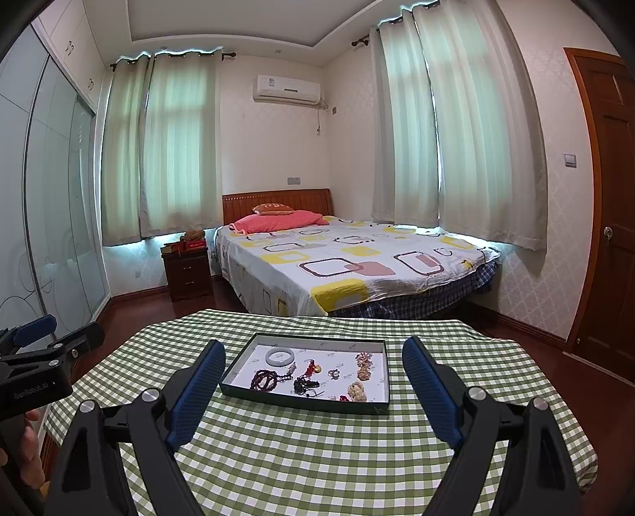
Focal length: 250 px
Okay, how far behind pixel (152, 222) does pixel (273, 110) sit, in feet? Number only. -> 1.8
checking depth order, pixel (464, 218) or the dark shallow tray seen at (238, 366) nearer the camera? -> dark shallow tray seen at (238, 366)
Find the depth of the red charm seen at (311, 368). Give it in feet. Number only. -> 1.7
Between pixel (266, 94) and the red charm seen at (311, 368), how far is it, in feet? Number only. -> 9.7
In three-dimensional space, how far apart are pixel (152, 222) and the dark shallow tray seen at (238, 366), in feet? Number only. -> 7.4
